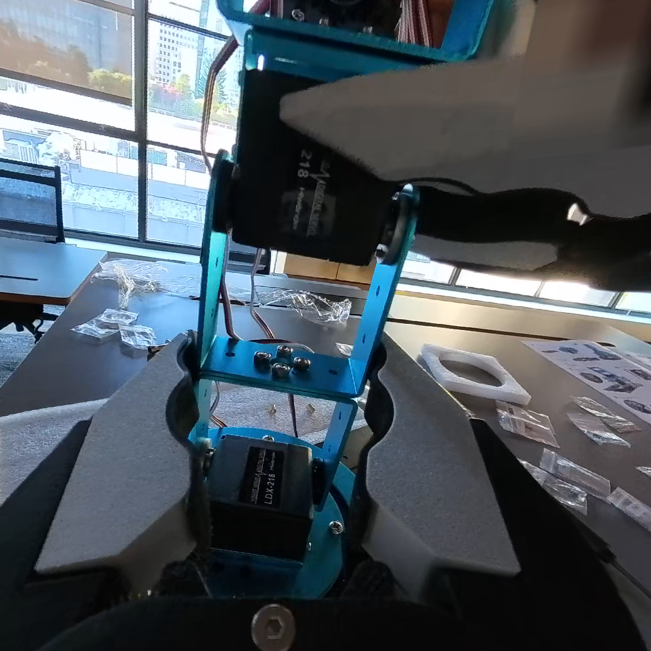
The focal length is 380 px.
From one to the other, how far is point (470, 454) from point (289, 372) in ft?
0.20

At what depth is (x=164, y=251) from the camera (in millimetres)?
3415

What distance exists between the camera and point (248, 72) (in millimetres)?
88

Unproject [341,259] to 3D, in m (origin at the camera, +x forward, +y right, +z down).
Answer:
(0.106, 0.003, -0.017)

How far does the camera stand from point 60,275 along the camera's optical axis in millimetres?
1503

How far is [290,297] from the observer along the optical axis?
2.295 ft

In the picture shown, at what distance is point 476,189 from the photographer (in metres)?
0.10

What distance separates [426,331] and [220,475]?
0.62 meters

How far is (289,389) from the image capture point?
0.12 metres

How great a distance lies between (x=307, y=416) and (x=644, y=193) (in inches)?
12.10

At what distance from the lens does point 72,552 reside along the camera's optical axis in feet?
0.18

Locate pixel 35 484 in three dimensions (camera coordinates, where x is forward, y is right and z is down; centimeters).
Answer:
(6.6, -5.8, 3.2)

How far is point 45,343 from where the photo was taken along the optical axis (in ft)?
1.23

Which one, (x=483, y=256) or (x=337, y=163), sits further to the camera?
(x=483, y=256)

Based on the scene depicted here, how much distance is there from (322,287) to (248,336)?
329mm

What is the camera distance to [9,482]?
0.708ft

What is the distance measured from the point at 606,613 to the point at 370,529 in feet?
0.12

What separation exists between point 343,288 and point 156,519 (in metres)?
0.79

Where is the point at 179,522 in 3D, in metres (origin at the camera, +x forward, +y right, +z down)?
(0.063, -0.027, 0.037)
